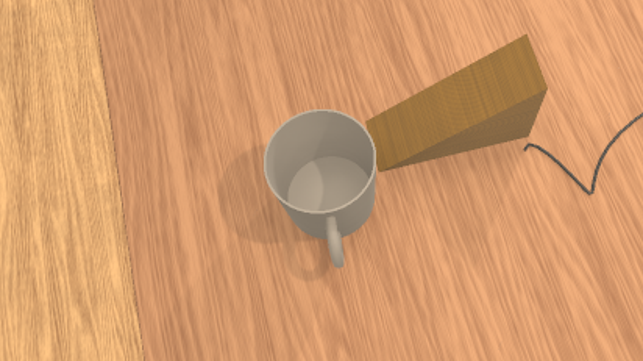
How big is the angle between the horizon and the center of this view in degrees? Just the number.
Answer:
68
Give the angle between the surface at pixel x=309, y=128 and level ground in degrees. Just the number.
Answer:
87
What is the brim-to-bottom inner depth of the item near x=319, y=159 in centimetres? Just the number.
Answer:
9.3
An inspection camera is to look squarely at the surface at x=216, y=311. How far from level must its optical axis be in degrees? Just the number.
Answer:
90
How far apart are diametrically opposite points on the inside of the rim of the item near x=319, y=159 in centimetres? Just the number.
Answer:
9.6
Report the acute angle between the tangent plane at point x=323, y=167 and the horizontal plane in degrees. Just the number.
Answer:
1
